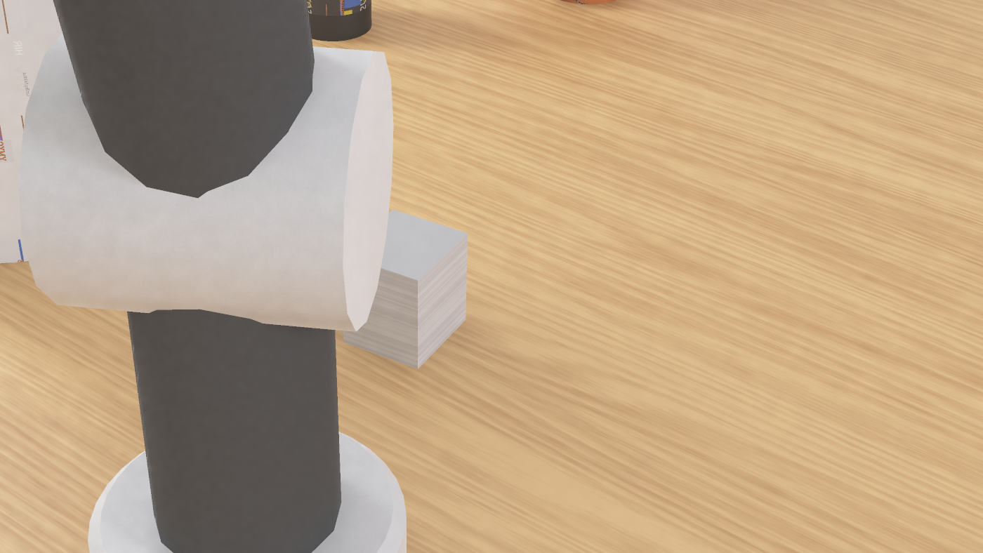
Operator: Report the depth value at the block at column 416, row 291.
(a) 31 cm (b) 103 cm (c) 17 cm (d) 56 cm
Robot: (d)
Operator: Is pixel column 959, row 83 farther from the camera than pixel column 405, row 264?
(a) Yes (b) No
Robot: (a)
Operator: Quick one: depth of pixel column 604, row 85?
(a) 28 cm (b) 17 cm (c) 47 cm (d) 79 cm
Robot: (d)
Operator: What's the distance from my viewpoint to pixel column 896, row 1?
(a) 89 cm (b) 174 cm
Robot: (a)
Operator: i need the depth for pixel column 849, row 67
(a) 81 cm (b) 41 cm
Robot: (a)
Operator: Find the real distance, not the image one, between pixel column 849, row 67 and the block at column 416, row 291.
(a) 35 cm (b) 59 cm
Robot: (a)
Operator: How far away from the viewer does pixel column 36, row 149 sit?
(a) 37 cm (b) 67 cm
Robot: (a)
Operator: Let me check the distance from pixel column 405, row 264 to pixel column 36, row 149.
(a) 63 cm (b) 22 cm (c) 37 cm (d) 13 cm
Robot: (b)
